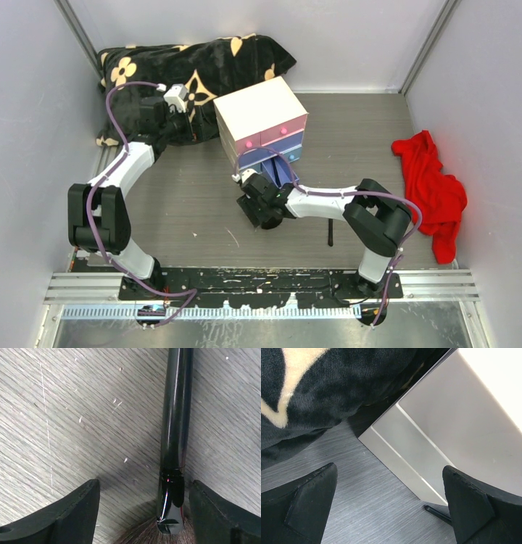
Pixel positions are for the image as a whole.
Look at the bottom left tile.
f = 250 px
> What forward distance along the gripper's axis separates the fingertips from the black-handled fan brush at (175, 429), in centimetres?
The black-handled fan brush at (175, 429): 1.1 centimetres.
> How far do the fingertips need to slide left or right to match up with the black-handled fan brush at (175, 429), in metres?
Approximately 0.017 metres right.
